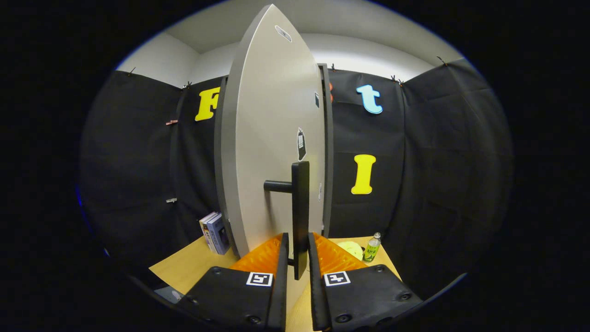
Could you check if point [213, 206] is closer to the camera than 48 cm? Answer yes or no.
no
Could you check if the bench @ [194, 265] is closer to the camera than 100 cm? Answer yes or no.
yes
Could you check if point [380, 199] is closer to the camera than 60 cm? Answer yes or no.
no
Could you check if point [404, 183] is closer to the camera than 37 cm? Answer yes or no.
no
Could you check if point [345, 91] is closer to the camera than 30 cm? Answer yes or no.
no
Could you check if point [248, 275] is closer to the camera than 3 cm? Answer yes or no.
no
